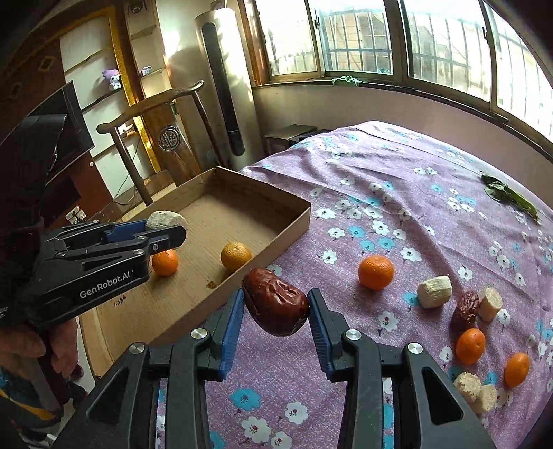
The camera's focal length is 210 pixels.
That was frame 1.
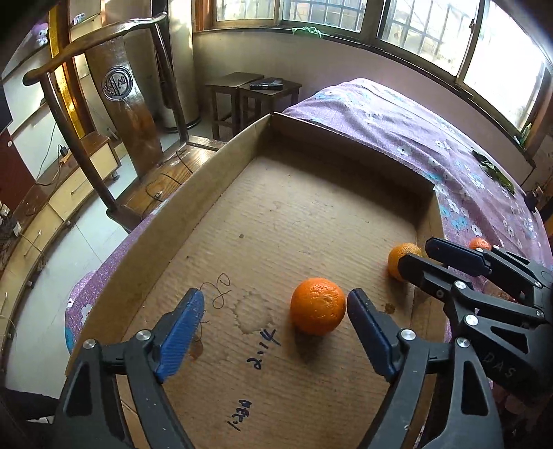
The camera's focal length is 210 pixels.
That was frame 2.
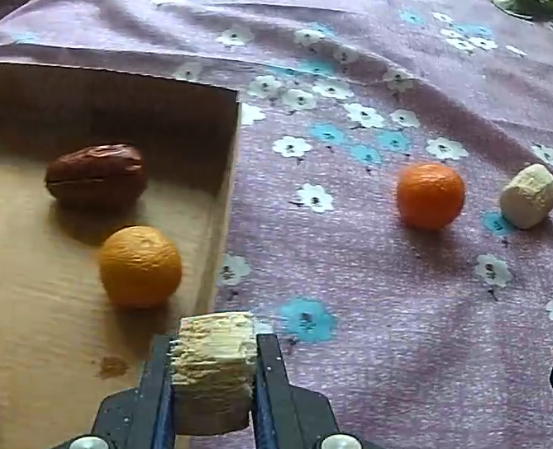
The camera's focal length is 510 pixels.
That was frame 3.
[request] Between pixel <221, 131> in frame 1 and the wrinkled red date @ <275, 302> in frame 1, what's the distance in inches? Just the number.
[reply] 79.3
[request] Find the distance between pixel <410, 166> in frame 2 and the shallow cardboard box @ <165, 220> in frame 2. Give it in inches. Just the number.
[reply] 12.4
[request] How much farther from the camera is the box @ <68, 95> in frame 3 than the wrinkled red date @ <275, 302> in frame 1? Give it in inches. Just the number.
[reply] 5.8
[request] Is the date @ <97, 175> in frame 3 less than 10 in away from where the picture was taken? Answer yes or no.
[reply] Yes
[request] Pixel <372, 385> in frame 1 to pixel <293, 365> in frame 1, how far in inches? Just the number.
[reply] 5.1
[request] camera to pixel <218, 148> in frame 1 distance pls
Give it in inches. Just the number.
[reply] 33.1
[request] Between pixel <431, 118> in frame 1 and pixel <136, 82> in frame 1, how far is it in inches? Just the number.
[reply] 86.5
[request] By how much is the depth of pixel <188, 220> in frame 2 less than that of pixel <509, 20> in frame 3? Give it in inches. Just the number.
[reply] 12.8
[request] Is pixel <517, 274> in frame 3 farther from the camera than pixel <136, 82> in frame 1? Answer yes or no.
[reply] No
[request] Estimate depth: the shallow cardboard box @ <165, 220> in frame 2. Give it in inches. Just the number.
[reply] 5.2
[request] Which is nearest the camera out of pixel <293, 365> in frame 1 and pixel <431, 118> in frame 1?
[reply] pixel <293, 365> in frame 1
